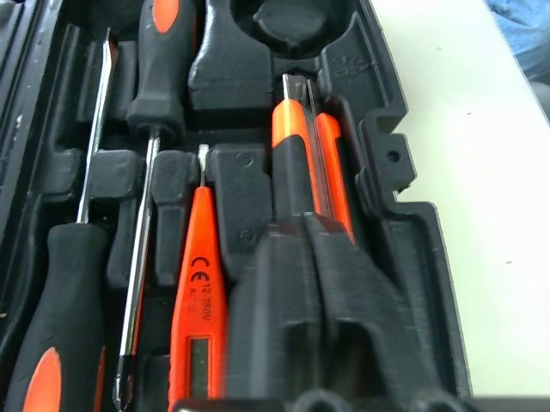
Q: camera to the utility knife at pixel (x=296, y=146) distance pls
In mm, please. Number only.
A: 117
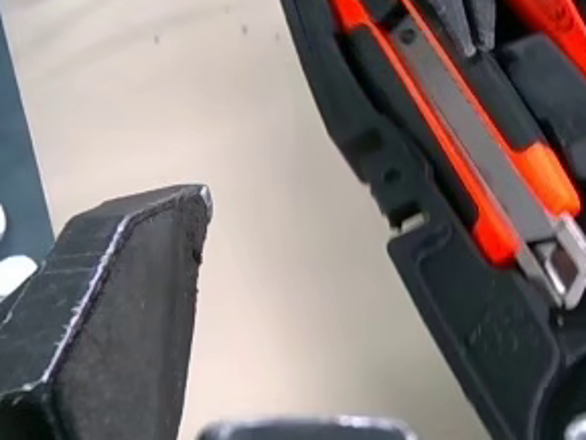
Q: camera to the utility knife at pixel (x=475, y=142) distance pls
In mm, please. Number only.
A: 219
